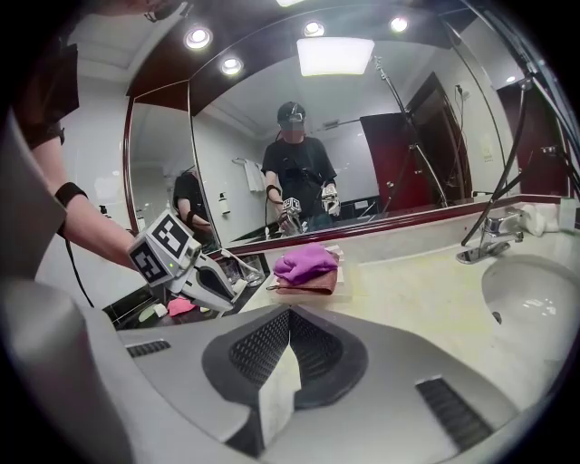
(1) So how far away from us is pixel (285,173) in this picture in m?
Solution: 1.007
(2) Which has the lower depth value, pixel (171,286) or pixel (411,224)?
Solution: pixel (171,286)
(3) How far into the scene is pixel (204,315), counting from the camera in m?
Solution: 0.336
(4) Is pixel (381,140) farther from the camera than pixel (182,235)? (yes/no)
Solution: Yes.
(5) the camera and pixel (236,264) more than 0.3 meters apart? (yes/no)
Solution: Yes.
